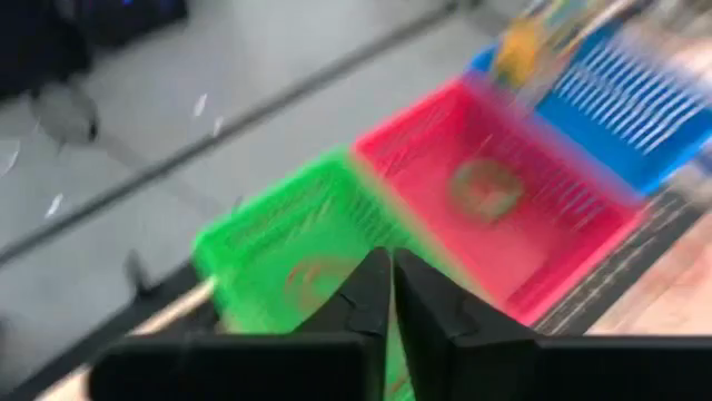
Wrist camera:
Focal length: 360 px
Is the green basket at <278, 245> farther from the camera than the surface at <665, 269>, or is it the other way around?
surface at <665, 269>

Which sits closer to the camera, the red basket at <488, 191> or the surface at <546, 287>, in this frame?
surface at <546, 287>

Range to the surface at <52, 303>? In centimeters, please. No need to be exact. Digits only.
128

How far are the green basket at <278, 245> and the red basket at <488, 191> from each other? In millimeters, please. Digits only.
164

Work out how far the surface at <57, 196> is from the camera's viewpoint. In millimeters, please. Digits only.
1499

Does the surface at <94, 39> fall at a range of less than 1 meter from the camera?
no

